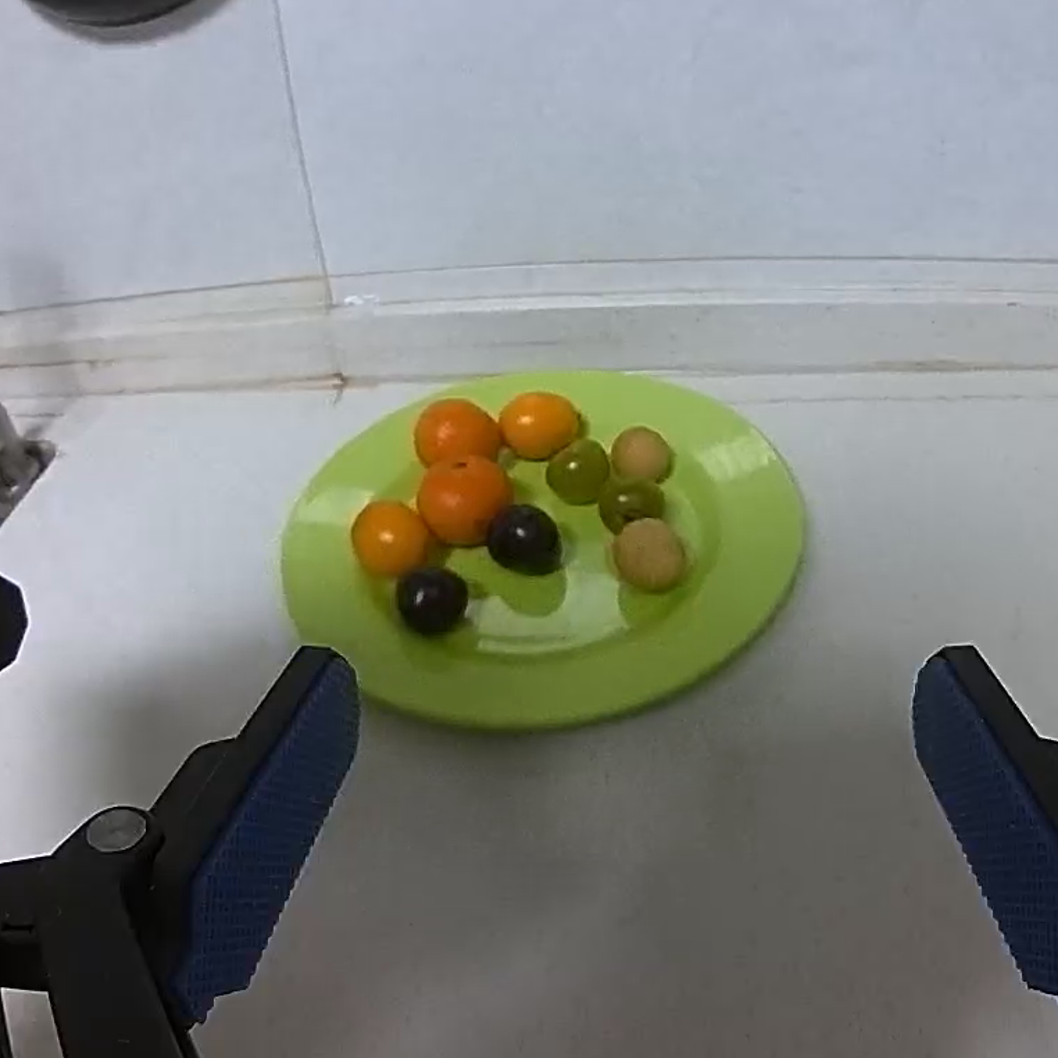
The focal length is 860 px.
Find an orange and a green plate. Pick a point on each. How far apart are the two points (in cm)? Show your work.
Orange: at (450, 431), depth: about 38.2 cm
Green plate: at (557, 650), depth: about 31.0 cm
Difference across the image: about 9.7 cm
Depth difference = 38.2 - 31.0 = 7.2 cm
Total distance = sqrt(difference across the image^2 + depth difference^2) = sqrt(9.7^2 + 7.2^2) = 12.1 cm
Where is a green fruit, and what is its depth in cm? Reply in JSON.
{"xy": [581, 468], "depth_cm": 37.6}
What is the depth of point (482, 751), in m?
0.280
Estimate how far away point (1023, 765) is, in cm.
8.4
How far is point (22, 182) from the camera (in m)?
0.431
